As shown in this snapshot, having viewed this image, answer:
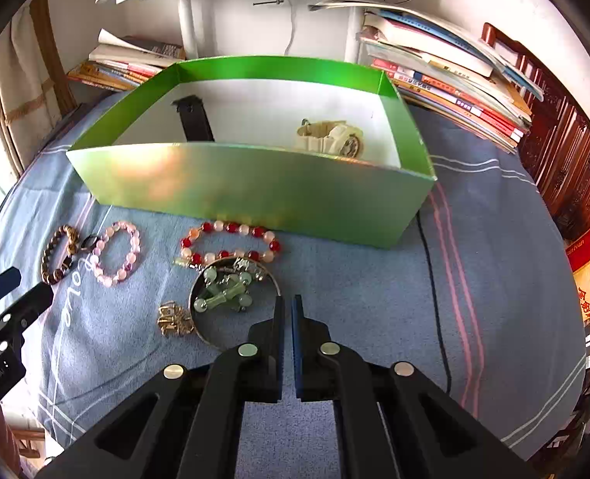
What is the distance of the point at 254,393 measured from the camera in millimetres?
64

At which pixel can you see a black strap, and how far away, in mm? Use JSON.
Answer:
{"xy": [194, 122], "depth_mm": 159}

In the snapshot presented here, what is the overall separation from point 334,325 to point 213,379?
0.307ft

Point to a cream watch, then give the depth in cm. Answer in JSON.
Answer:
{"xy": [330, 136], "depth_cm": 18.0}

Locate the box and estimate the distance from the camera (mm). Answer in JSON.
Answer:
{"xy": [252, 187], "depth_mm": 137}

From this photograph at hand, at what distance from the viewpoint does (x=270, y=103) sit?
0.27 m

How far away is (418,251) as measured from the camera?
169mm

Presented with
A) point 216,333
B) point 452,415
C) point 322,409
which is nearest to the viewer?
point 452,415

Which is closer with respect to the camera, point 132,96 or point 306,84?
point 132,96

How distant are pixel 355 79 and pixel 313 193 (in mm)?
204

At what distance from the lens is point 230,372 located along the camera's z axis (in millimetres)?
65

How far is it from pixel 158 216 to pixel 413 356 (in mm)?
220

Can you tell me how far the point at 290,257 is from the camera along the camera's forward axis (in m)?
0.16

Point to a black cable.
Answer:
[434,300]

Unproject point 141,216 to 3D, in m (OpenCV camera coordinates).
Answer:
(-0.134, -0.021, 0.178)

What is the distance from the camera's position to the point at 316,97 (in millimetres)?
261

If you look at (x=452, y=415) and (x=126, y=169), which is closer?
(x=452, y=415)

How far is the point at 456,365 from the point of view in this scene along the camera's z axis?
120 millimetres

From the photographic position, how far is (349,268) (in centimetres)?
16.1

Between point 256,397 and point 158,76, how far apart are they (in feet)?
1.08

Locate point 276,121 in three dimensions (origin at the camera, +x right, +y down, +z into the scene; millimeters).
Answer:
(-21, -138, 255)

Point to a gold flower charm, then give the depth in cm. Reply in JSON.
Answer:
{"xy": [174, 320], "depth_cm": 12.0}
